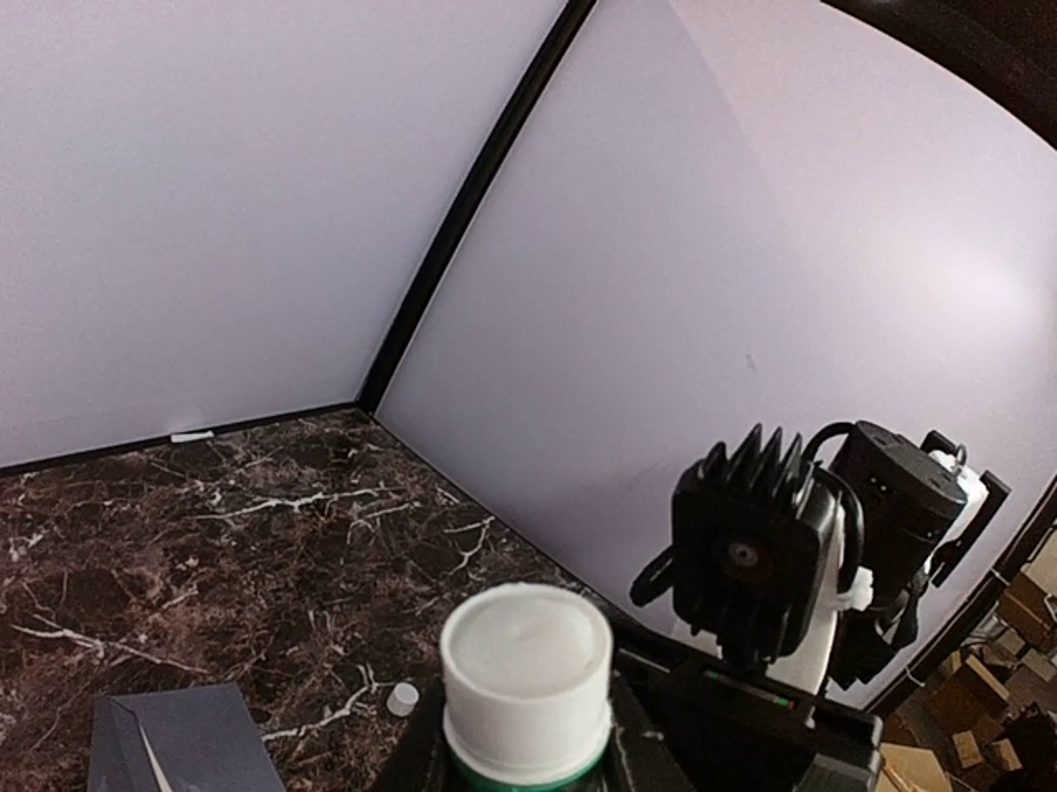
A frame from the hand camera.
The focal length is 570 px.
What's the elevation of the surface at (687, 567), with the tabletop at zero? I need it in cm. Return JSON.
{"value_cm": 36.7}

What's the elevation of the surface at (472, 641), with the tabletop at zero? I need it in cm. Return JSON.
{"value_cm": 37.3}

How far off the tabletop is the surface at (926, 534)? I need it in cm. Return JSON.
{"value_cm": 39.9}

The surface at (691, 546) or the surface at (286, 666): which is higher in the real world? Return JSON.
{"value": "surface at (691, 546)"}

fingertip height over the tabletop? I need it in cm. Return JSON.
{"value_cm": 34.8}

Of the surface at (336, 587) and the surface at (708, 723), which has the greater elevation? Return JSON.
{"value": "surface at (708, 723)"}

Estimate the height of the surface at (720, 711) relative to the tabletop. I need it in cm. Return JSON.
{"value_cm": 33.5}

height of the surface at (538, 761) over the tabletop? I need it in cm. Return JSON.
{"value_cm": 36.5}

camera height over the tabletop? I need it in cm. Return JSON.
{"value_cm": 42.0}

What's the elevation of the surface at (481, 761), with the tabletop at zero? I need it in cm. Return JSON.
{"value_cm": 36.0}

